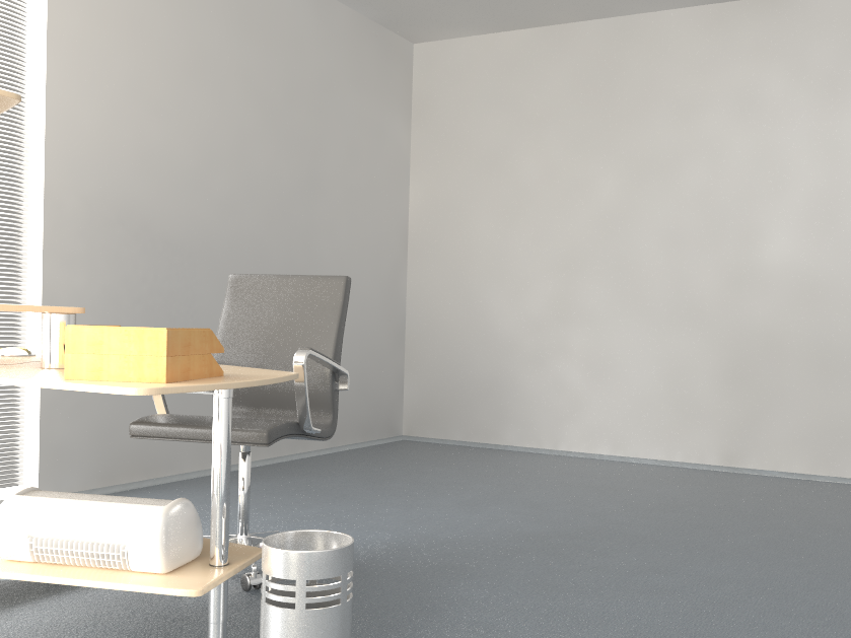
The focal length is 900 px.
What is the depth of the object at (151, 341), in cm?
205.0
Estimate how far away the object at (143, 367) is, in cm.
205.1
